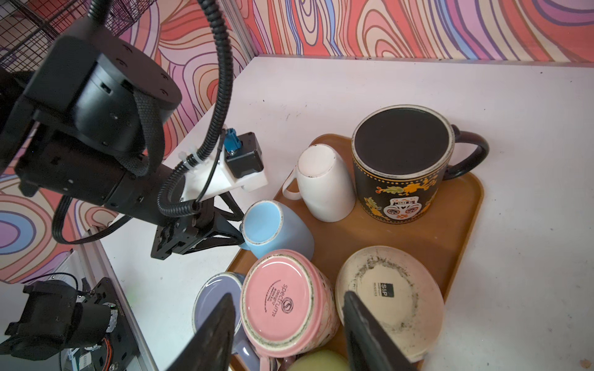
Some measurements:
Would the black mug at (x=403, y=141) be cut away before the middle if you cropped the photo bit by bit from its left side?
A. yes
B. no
B
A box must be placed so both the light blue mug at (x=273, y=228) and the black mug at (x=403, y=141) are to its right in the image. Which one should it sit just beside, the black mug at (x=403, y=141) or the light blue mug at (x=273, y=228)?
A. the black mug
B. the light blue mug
B
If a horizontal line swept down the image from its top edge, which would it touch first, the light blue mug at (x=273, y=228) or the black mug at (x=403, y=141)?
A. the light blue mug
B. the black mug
B
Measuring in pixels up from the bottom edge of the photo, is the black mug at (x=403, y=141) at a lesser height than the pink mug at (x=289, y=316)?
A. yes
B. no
B
